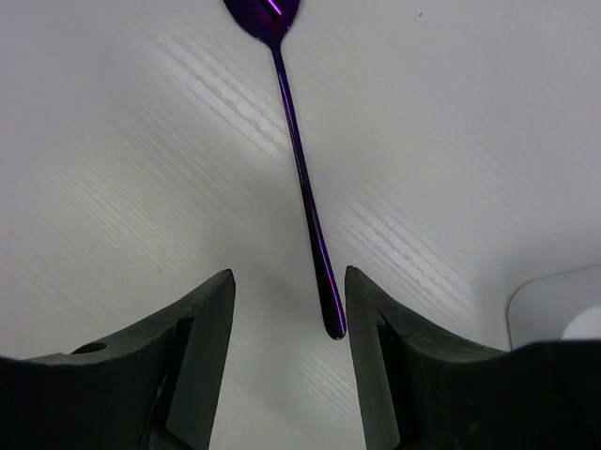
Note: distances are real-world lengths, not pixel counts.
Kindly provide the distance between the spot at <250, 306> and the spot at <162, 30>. 14.3 centimetres
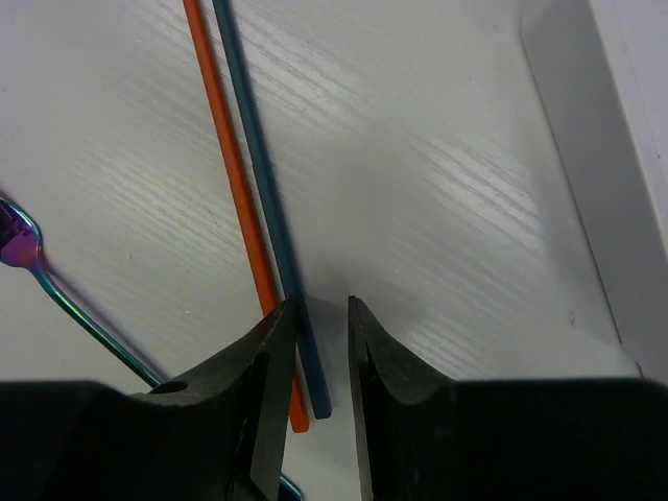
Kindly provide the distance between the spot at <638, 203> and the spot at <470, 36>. 7.1 centimetres
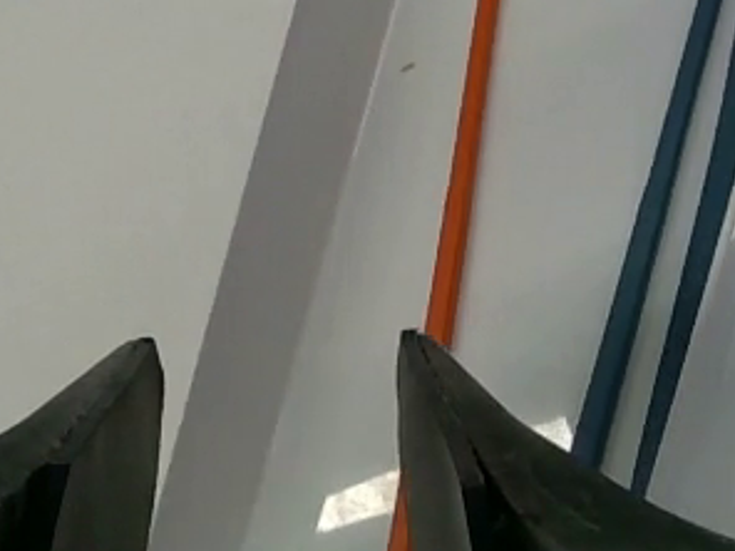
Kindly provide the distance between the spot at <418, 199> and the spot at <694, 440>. 8.5 centimetres
